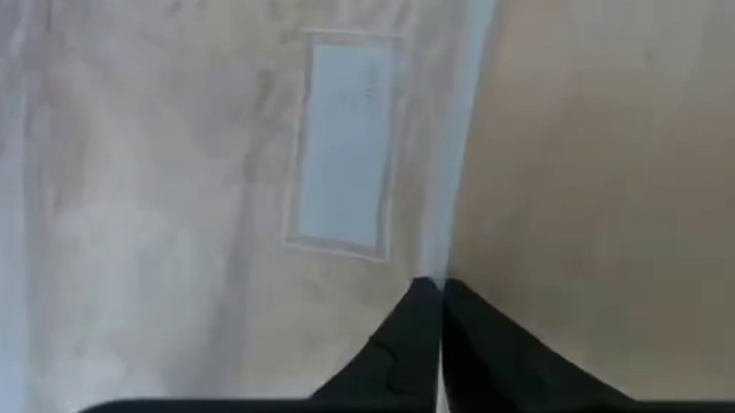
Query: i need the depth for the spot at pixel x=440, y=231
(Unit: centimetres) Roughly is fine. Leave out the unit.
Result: 10
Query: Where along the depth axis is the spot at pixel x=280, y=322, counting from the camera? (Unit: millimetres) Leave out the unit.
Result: 123
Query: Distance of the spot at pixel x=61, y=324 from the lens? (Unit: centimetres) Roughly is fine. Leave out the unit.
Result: 15
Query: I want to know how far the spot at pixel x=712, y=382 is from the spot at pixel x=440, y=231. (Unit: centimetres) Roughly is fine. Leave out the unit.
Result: 6
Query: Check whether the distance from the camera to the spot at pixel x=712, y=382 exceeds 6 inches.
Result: no
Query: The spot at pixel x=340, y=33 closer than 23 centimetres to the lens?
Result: yes
